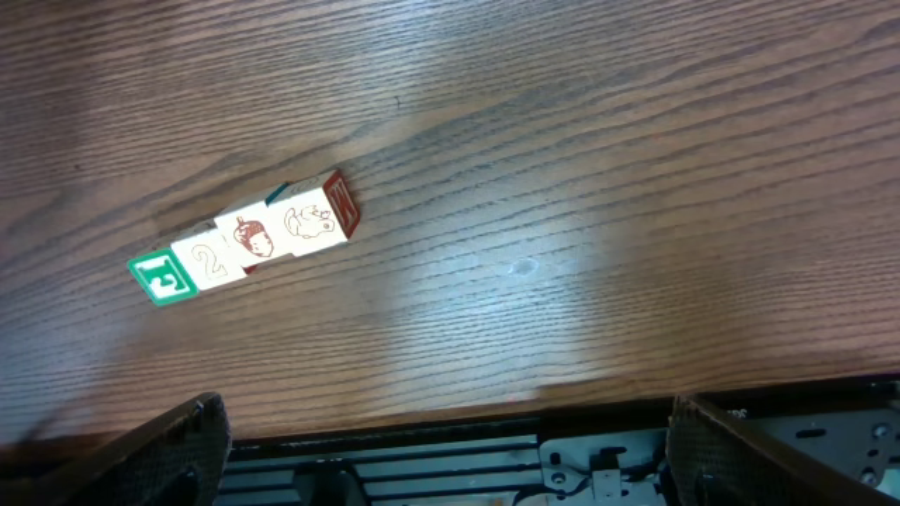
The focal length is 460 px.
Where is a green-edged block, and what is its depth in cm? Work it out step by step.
Position in the image: (161, 274)
Opposite edges: (147, 254), (178, 301)
Size in the image = √((178 - 147)² + (301 - 254)²) = 56 px
True size ≈ 2.9 cm
Depth = focal length · true size / size in the image = 460 · 2.9 / 56 = 23.8 cm
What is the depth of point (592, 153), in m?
0.226
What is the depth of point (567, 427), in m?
0.293
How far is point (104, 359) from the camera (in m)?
0.312
